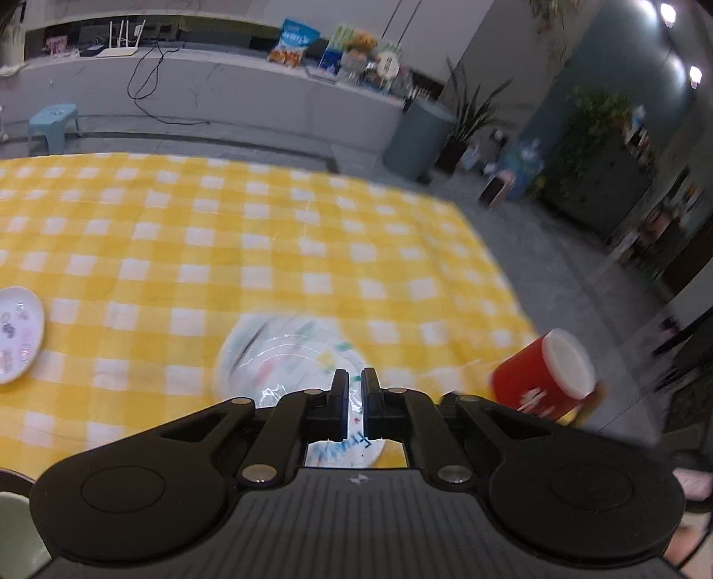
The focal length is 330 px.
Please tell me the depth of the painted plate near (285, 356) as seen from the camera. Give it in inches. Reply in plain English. The z-distance from the camera to the painted plate near (285, 356) is 10in.
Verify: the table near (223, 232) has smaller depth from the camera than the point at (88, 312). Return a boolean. false
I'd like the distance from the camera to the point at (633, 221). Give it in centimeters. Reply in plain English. The point at (633, 221) sits 246cm from the camera.
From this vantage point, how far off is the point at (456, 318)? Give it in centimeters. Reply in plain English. The z-distance from the camera to the point at (456, 318) is 37cm.
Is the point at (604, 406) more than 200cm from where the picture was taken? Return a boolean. false
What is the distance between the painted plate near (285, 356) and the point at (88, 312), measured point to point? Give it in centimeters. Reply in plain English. The actual distance between the painted plate near (285, 356) and the point at (88, 312) is close to 18cm.
